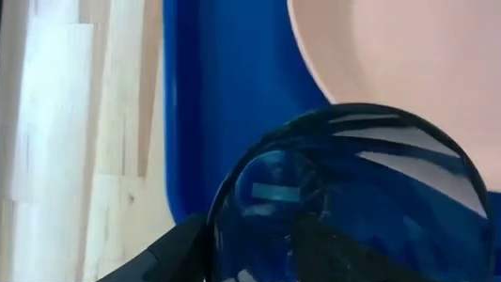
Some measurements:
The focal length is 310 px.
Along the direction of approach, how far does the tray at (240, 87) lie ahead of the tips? 11.9 centimeters
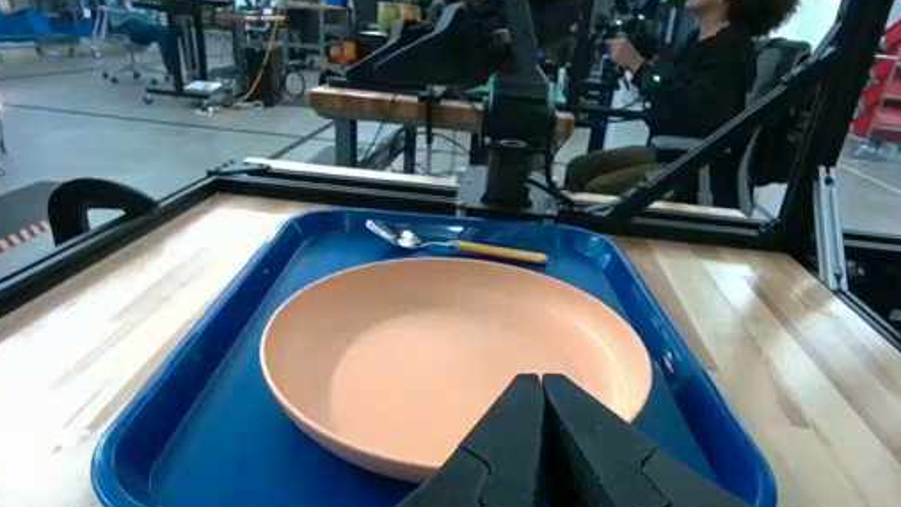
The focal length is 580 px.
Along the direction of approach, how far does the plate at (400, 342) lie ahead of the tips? 29.9 centimeters
